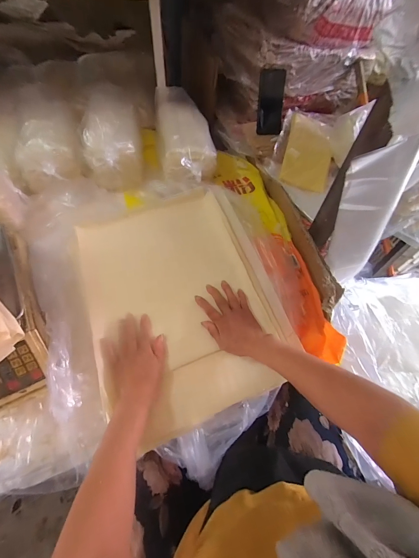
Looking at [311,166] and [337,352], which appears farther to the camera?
[311,166]

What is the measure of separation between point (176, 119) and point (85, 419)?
723mm

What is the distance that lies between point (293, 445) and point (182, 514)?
227 millimetres

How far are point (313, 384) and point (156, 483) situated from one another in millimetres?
316

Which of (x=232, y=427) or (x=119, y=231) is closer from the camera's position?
(x=232, y=427)

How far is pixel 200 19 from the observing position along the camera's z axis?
1081 mm

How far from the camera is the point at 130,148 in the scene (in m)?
0.66

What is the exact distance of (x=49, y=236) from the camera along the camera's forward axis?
600mm

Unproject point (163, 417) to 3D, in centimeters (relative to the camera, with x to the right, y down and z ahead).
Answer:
(-8.0, 23.7, 46.2)

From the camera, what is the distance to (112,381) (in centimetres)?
46.2

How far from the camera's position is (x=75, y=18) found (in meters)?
0.92

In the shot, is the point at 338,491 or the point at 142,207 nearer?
the point at 338,491

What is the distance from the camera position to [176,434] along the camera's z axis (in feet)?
1.50

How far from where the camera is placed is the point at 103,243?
618 mm

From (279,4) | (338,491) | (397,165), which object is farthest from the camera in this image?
(279,4)

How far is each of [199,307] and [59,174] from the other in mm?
478

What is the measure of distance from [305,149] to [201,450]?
0.72 meters

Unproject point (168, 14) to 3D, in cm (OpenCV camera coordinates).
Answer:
(-15.5, -100.8, 102.6)

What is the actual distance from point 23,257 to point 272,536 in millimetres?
599

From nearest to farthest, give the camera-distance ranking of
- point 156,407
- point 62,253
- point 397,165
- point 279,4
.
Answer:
point 397,165 < point 156,407 < point 62,253 < point 279,4

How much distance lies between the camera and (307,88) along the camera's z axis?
81.2 cm

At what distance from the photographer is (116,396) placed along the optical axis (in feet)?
1.48

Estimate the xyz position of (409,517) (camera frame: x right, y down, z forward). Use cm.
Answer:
(16.2, 19.3, 21.8)
